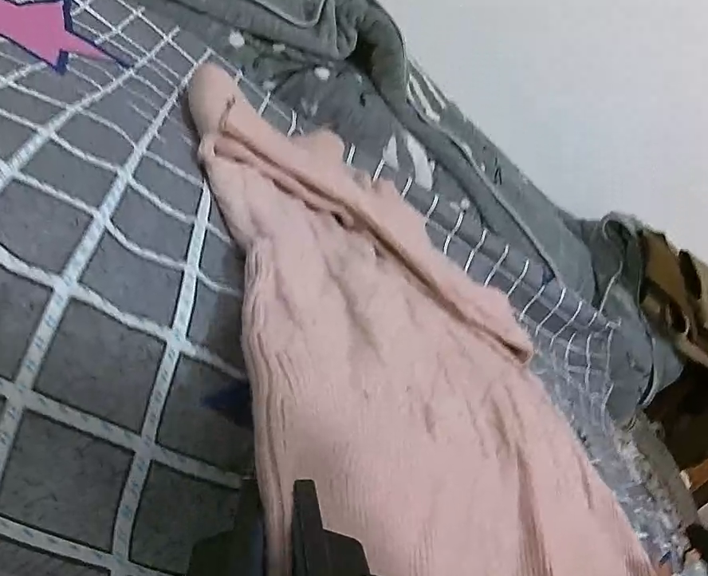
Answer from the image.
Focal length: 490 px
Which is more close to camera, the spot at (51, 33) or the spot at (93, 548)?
spot at (93, 548)
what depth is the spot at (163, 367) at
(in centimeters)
15.1
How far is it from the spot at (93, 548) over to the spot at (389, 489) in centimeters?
9.9
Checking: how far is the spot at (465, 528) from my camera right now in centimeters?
17.4
